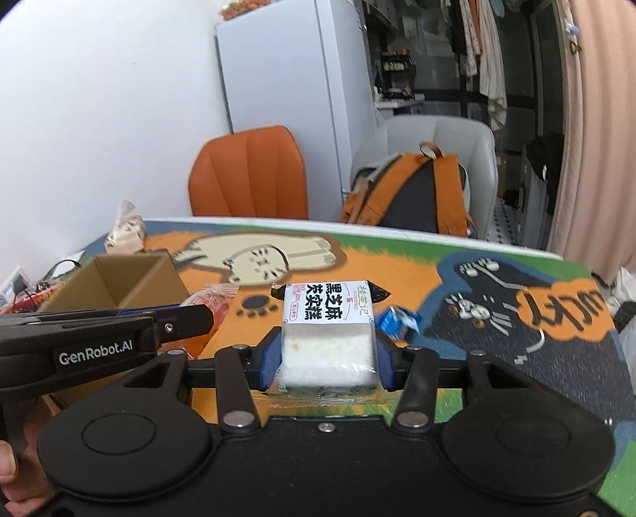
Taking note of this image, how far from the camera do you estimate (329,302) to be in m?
0.140

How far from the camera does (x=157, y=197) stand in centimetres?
94.9

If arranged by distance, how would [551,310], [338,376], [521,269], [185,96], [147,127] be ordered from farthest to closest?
[185,96] > [147,127] > [521,269] > [551,310] > [338,376]

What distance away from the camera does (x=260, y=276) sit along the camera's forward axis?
0.425m

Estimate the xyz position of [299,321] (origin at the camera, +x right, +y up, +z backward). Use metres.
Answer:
(-0.012, -0.027, -0.134)

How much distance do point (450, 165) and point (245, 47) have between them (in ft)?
3.089

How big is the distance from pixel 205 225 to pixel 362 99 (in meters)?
0.927

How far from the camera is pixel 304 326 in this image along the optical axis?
0.435 ft

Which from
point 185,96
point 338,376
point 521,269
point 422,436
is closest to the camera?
point 422,436

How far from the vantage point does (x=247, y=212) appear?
1.162 m

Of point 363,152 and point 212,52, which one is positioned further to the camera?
point 212,52

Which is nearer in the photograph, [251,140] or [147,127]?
[147,127]

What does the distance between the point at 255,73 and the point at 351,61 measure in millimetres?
395

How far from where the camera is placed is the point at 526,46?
183.5 cm

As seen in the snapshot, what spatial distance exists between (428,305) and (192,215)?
1047mm

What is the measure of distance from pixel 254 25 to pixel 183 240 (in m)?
0.952

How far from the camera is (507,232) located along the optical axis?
1.881m

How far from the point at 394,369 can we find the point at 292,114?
1.154 meters

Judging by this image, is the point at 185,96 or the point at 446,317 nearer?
the point at 446,317

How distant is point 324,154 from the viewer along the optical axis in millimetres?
1105

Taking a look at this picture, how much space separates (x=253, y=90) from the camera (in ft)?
3.453

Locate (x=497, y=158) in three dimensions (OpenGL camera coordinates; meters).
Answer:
(1.564, 0.944, -2.265)

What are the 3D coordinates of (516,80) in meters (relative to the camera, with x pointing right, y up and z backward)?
(1.904, 1.816, -2.097)
